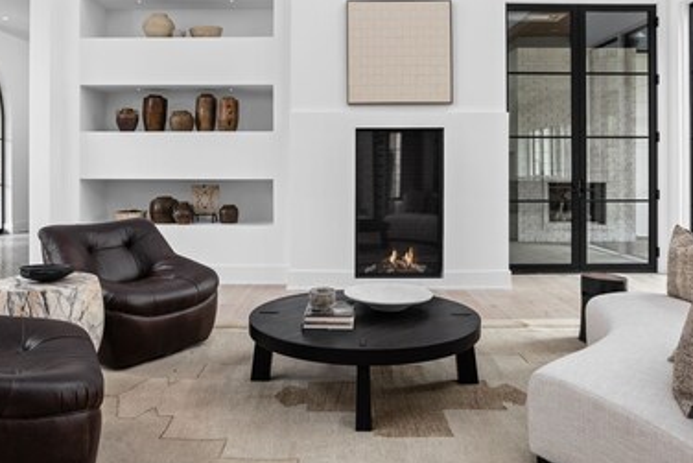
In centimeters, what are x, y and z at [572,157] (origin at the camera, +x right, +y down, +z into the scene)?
(230, -76, 665)

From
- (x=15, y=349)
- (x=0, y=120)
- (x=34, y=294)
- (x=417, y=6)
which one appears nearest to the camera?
(x=15, y=349)

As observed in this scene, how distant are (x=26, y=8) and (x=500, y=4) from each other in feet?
21.8

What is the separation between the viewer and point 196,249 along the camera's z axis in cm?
627

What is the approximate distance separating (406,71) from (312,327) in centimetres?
343

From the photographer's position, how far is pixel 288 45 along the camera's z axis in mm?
6154

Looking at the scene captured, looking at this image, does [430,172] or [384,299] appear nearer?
[384,299]

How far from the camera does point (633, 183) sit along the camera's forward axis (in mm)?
6725

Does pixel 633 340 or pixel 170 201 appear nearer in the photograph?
pixel 633 340

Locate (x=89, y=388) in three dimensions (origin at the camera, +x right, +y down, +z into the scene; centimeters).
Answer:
(-80, 49, 204)

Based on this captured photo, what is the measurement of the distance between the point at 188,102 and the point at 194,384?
13.9 feet

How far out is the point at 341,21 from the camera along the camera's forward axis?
5873mm

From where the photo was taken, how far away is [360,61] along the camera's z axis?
5811 millimetres

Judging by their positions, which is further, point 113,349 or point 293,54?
point 293,54

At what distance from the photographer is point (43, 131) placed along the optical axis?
5975 mm

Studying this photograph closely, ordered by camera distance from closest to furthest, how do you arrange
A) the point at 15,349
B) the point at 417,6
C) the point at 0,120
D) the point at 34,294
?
the point at 15,349 < the point at 34,294 < the point at 417,6 < the point at 0,120

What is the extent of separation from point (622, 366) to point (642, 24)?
5.41 m

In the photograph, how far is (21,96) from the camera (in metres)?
10.8

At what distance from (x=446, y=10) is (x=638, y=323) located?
3.71 m

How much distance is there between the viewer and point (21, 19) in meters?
9.47

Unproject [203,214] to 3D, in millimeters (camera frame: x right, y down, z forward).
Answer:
(-1446, -173, 6591)

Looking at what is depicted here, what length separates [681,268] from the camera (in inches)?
136

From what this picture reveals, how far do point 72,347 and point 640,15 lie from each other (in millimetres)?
6368
